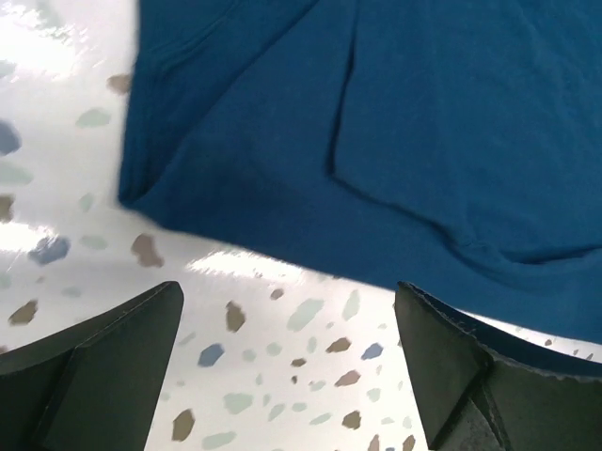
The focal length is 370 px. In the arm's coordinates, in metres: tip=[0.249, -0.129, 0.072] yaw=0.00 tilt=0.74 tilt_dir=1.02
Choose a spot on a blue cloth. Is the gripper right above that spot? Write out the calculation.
Blue cloth: pixel (381, 143)
Where the gripper would land: (241, 248)
Gap right in the image ≈ 0.091 m
Gap up in the image ≈ 0.059 m
Image right, in the arm's axes = (cos(yaw), sin(yaw)) = (cos(0.00), sin(0.00)) = (1.000, 0.000)
Image up, in the arm's axes = (-sin(yaw), cos(yaw)) = (0.000, 1.000)
Move = gap right × image right + gap up × image up = 0.091 × (1.000, 0.000) + 0.059 × (0.000, 1.000) = (0.091, 0.059) m
New position = tip + move = (0.249, -0.129) + (0.091, 0.059) = (0.340, -0.070) m
Length of the move = √(0.091² + 0.059²) = 0.108 m
Lined up (within 0.02 m)? 0.108 ≥ 0.02, so no
